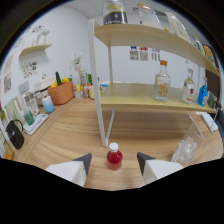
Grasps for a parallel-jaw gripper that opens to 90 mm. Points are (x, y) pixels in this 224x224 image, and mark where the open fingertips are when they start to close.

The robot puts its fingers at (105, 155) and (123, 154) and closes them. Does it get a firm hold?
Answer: Yes

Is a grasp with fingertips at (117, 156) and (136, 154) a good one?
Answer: No

